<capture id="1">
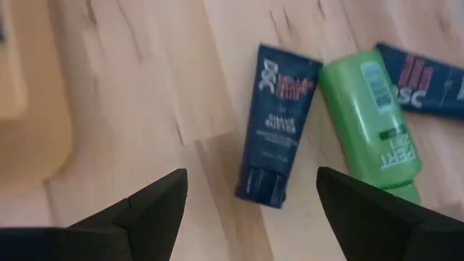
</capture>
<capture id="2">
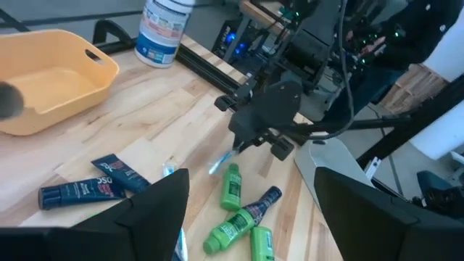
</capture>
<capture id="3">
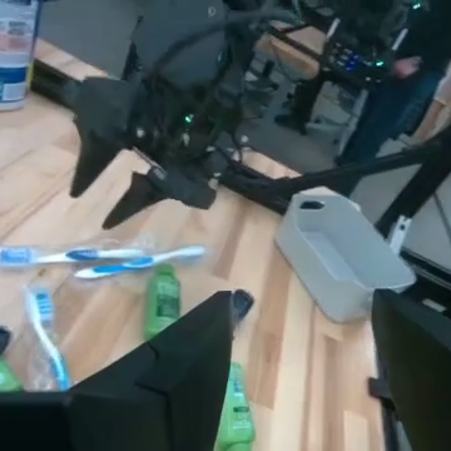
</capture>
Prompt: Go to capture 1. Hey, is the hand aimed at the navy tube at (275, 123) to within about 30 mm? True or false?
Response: True

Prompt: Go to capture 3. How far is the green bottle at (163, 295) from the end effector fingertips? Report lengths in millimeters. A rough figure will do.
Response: About 363 mm

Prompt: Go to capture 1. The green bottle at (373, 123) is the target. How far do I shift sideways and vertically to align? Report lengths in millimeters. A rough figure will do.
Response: 71 mm to the right, then 14 mm up

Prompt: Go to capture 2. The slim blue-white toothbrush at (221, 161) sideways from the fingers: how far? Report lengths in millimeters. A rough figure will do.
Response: 37 mm to the left

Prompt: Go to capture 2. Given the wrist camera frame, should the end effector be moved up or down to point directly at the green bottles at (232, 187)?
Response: Down

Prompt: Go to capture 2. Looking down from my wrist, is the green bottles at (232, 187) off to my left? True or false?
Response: True

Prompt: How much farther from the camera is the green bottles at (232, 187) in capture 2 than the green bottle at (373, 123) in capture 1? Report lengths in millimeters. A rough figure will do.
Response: 309 mm

